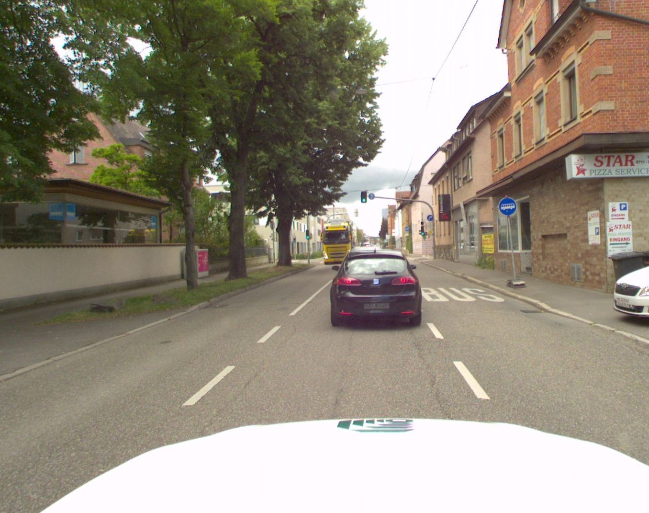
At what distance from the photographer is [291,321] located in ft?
32.1

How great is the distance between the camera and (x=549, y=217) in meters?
15.1

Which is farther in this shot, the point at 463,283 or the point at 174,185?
the point at 463,283

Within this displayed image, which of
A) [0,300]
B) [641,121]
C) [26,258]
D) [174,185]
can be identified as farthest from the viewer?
[174,185]

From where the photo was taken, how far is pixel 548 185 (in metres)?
15.0

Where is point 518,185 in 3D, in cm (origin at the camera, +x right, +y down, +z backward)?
(798, -286, -1818)

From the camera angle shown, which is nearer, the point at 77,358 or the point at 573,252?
the point at 77,358

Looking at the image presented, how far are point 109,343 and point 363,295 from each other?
465cm

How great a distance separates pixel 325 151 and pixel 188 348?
85.7 feet

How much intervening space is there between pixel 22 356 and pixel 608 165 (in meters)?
13.0

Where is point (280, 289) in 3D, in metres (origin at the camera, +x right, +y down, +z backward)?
(-1.60, 1.24, -18.11)

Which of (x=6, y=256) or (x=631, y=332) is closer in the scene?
(x=631, y=332)

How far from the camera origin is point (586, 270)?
41.2ft

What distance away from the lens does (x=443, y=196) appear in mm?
33875

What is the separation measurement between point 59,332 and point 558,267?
1377cm

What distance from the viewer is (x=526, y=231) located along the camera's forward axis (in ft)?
60.3

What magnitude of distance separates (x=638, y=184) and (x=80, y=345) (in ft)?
43.0

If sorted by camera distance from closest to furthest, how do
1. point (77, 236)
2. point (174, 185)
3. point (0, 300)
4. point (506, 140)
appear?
point (0, 300) < point (174, 185) < point (506, 140) < point (77, 236)

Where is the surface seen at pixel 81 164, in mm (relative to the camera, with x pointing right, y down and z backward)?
(-16937, -6478, -34420)

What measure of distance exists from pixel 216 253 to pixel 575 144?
2385 centimetres

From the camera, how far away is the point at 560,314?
9.63 m

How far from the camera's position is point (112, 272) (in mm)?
18454

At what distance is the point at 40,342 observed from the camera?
29.5ft
